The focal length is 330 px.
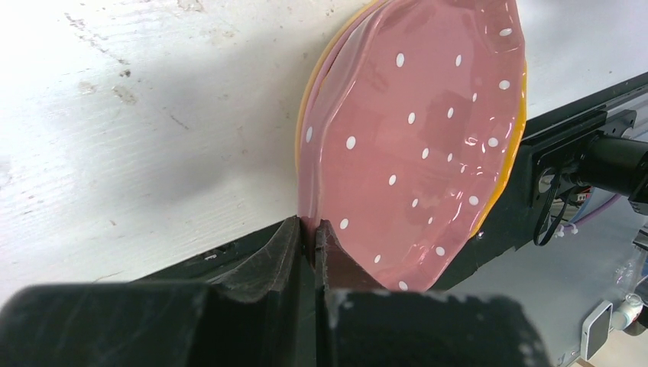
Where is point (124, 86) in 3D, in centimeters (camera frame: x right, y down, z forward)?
(-10.2, -5.3, 17.0)

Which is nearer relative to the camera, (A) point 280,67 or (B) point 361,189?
(B) point 361,189

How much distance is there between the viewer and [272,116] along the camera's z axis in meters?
0.21

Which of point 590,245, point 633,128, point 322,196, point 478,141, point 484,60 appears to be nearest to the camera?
point 322,196

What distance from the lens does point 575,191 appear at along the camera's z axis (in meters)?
0.43

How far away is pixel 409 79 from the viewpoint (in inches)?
6.32

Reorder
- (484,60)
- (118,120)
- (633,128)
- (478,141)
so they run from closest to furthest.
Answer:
1. (118,120)
2. (484,60)
3. (478,141)
4. (633,128)

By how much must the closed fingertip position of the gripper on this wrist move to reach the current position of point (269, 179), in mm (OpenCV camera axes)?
(-31, -23, 77)

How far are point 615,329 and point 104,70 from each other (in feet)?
3.27

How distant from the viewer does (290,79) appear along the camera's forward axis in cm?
20.9

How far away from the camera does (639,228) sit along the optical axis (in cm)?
60.5

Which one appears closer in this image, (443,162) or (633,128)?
(443,162)

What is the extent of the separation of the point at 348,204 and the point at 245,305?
0.401 ft

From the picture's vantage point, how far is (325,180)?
0.480 ft

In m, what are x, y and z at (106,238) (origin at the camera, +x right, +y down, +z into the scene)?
(-0.126, 0.029, 0.192)

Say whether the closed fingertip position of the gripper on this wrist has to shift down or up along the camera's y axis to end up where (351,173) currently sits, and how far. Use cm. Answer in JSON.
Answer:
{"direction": "up", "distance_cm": 2.3}

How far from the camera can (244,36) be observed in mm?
188

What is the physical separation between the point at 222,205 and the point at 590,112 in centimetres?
43.2

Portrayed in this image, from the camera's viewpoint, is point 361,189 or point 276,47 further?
point 276,47

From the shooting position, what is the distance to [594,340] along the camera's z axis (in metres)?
0.67

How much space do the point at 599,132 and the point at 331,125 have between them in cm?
41.2

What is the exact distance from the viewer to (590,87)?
1.207ft

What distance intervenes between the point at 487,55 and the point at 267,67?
5.16 inches

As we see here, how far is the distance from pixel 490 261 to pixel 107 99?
412 mm

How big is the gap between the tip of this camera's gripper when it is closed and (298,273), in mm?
43

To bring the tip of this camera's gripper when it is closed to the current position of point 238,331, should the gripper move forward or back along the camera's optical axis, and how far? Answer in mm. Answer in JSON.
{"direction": "back", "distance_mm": 102}

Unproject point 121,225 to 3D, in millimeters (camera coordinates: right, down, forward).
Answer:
(-118, 22, 193)
